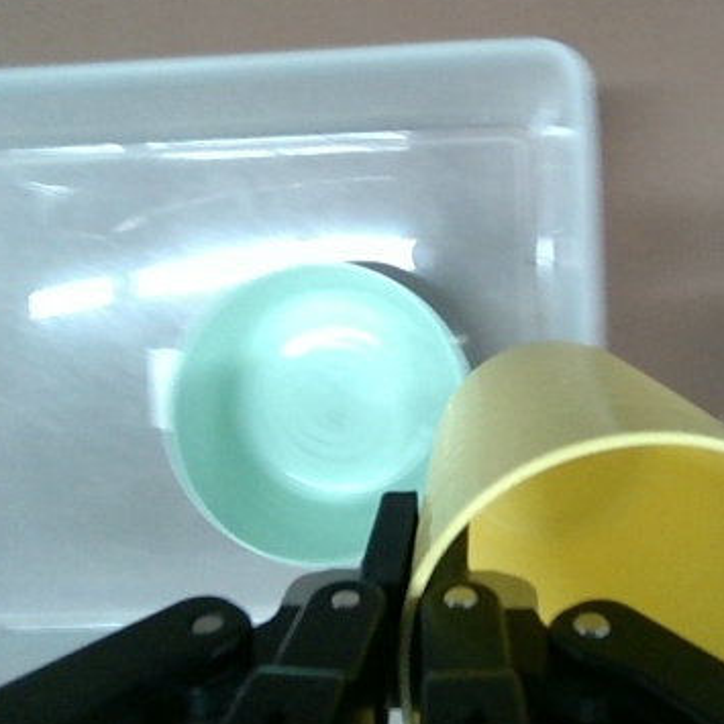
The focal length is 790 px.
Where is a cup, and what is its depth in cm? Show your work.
Location: (317, 376)
Opposite edges: (254, 548), (362, 267)
Span in the image = sqrt((362 - 254)**2 + (548 - 267)**2) = 301 px
Real span ~ 12.4 cm
Distance from the camera = focal length * real span / span in the image = 790 * 12.4 / 301 = 32.5 cm
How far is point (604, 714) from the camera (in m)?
0.105
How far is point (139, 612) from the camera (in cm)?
35.7
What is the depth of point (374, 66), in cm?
25.4
